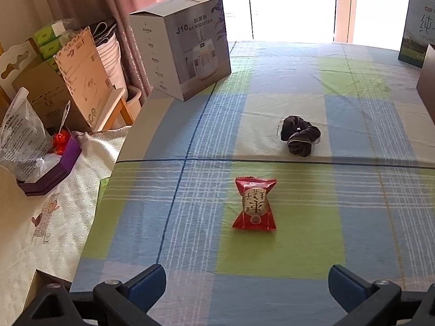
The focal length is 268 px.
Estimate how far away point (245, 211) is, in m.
0.305
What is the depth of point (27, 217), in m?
0.700
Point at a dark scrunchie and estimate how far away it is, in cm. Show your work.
Position in the image: (299, 134)
Edges: (281, 126), (313, 146)
Span in the image = √((313 - 281)² + (146 - 126)²) = 38 px
True span ≈ 5.2 cm
Depth = focal length × true span / span in the image = 268 × 5.2 / 38 = 36.7 cm
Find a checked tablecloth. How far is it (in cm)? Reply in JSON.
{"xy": [378, 225], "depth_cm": 30.0}
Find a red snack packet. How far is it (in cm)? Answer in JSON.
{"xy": [254, 204], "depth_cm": 30.4}
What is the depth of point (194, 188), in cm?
35.6
